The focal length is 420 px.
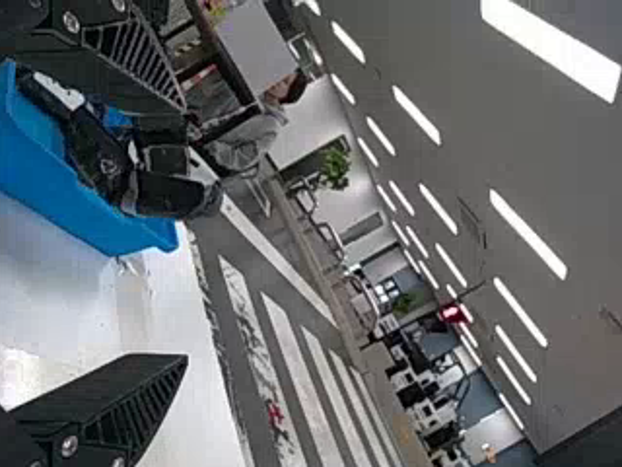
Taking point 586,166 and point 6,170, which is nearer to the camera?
point 6,170

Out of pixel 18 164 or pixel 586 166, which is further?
pixel 586 166

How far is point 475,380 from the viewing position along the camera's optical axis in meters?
10.206

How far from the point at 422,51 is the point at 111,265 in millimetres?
4612

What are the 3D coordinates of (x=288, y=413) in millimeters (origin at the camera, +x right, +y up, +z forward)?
(-150, -1250, 2947)

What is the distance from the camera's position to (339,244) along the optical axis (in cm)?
872.8

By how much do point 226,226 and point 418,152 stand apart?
10.919 ft

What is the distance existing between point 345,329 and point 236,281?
12.774ft

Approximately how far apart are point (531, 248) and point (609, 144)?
210.9 cm

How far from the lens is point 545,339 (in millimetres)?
5651

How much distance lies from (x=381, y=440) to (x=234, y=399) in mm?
3630

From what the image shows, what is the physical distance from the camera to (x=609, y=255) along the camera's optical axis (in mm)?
3188

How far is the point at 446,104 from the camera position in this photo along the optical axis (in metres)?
4.560

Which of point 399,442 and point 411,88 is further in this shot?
point 399,442

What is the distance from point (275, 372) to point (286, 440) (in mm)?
556

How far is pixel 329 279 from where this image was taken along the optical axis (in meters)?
7.938

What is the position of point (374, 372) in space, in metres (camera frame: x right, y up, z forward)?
(1.050, -2.292, 6.900)

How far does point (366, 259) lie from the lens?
9.143 m

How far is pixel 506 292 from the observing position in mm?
5972

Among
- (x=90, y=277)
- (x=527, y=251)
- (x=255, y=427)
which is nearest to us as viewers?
(x=90, y=277)

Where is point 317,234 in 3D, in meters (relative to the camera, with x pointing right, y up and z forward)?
(0.158, -0.019, 8.722)

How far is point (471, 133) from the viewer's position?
4.365m

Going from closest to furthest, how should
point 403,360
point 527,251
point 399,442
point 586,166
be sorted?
point 586,166, point 527,251, point 399,442, point 403,360
